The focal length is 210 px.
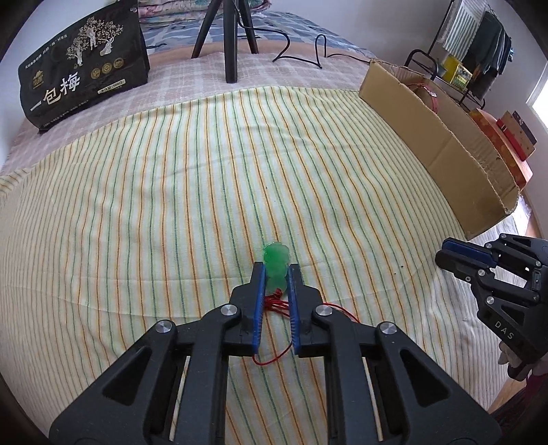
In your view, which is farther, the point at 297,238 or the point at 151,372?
the point at 297,238

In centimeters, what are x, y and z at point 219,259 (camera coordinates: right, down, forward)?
(-3.4, 2.6, 12.3)

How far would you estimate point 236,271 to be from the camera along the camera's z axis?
0.396ft

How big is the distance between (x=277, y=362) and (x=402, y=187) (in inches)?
7.08

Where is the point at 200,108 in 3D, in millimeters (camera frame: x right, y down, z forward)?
(-77, -112, 189)

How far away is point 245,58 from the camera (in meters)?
0.277

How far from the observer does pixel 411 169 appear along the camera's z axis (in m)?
0.190

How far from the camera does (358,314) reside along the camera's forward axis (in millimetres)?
117

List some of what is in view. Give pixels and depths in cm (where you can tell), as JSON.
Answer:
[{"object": "red cord", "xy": [277, 304]}, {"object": "green jade pendant", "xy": [275, 262], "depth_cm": 11.8}]

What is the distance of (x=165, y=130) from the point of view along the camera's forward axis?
0.169 m

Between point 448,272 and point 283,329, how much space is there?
157 mm

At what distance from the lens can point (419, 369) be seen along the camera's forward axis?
4.2cm

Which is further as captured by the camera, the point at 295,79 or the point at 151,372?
the point at 295,79

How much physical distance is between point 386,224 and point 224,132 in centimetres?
15.7

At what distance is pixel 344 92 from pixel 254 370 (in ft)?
1.057

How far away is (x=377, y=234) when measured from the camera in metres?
0.146

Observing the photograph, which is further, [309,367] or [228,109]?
[228,109]

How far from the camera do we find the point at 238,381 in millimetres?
90
